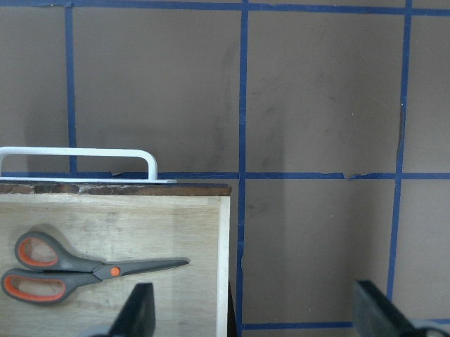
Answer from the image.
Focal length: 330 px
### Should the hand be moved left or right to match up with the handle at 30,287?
left

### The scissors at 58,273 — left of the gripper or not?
Yes.

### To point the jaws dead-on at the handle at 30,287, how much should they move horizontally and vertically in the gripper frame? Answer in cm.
left 23.1 and down 9.2

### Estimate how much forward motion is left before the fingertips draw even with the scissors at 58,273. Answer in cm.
19.2

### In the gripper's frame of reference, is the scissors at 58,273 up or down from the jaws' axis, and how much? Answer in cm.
down 7.5

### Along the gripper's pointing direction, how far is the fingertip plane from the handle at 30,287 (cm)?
19.3

